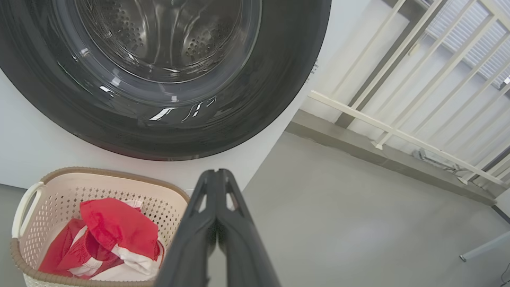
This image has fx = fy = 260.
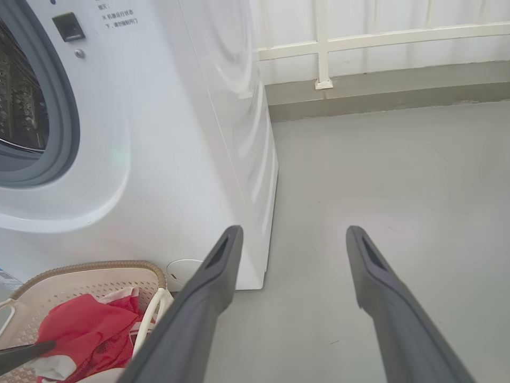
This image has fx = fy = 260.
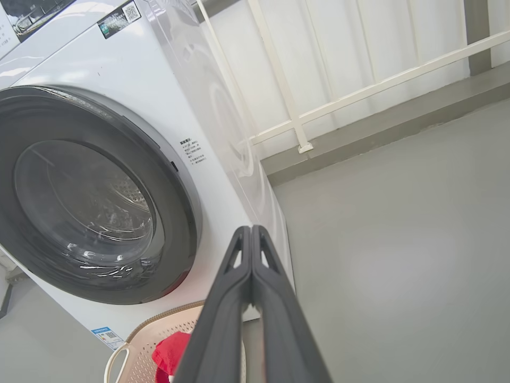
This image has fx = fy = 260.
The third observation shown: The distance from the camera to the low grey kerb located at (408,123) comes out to 108.4 centimeters.
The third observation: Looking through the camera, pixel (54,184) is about 53.8 centimeters away.
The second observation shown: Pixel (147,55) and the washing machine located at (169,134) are 7.3 centimeters apart.
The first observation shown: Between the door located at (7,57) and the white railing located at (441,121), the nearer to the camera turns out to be the door.
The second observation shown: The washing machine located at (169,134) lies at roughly 27.3 centimeters from the camera.
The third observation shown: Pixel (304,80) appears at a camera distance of 117.1 centimeters.
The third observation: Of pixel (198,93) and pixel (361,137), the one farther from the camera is pixel (361,137).
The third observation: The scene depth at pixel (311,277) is 69.3 centimeters.
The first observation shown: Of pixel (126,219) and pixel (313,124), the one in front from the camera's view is pixel (126,219).
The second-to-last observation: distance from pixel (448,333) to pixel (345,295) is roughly 15.8 centimeters
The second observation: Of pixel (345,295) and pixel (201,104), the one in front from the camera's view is pixel (201,104).
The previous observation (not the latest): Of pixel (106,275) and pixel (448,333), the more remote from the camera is pixel (106,275).
